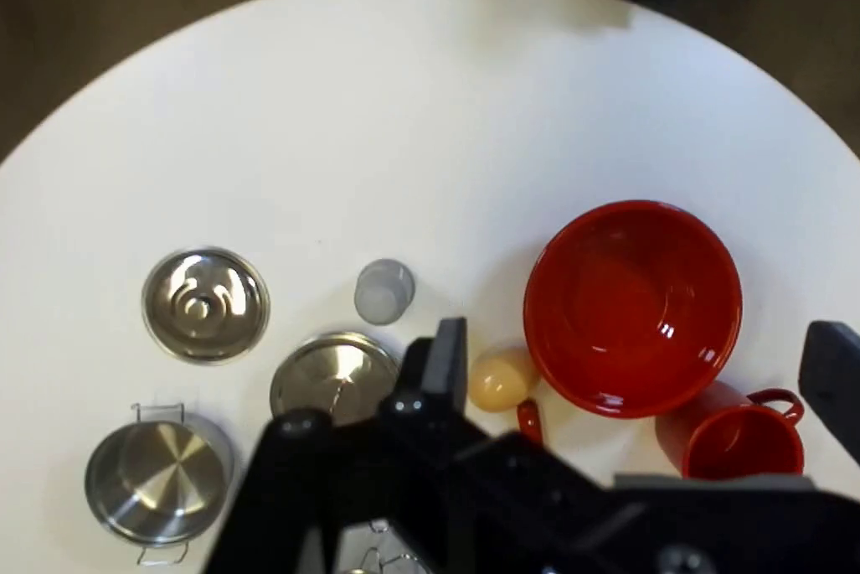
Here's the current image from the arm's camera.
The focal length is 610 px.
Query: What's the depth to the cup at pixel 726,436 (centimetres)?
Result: 52.0 centimetres
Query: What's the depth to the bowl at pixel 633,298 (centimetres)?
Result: 50.8 centimetres
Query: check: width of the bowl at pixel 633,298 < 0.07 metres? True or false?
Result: false
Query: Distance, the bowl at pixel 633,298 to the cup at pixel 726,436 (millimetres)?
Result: 143 millimetres
